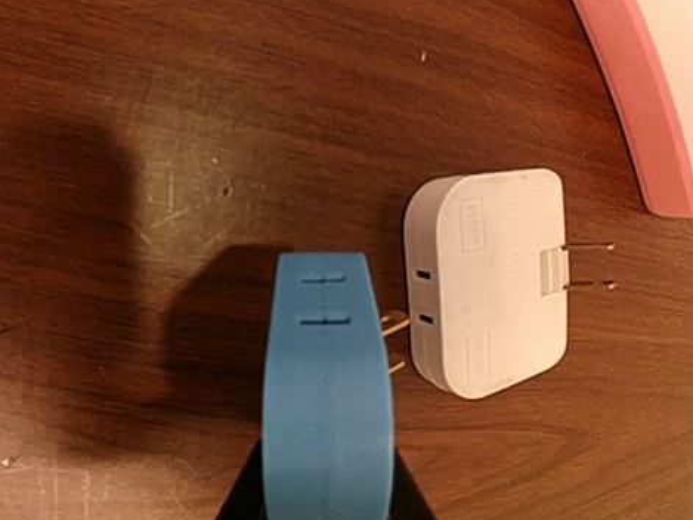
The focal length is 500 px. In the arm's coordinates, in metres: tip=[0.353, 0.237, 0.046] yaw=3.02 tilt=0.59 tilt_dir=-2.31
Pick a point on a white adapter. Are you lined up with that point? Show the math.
White adapter: pixel (485, 234)
Going straight down, the gripper lands at: (272, 405)
Offset right in the picture ≈ 0.057 m
Offset up in the picture ≈ 0.045 m
Picture right, in the arm's axes = (cos(yaw), sin(yaw)) = (cos(3.02), sin(3.02)) = (-0.993, 0.121)
Picture up, in the arm's axes = (-sin(yaw), cos(yaw)) = (-0.121, -0.993)
Move = offset right × picture right + offset up × picture up = 0.057 × (-0.993, 0.121) + 0.045 × (-0.121, -0.993) = (-0.062, -0.038) m
Target = tip + move = (0.353, 0.237) + (-0.062, -0.038) = (0.291, 0.199) m
Length of the move = √((-0.062)² + (-0.038)²) = 0.073 m
Lined up (within 0.02 m)? 0.073 ≥ 0.02, so no
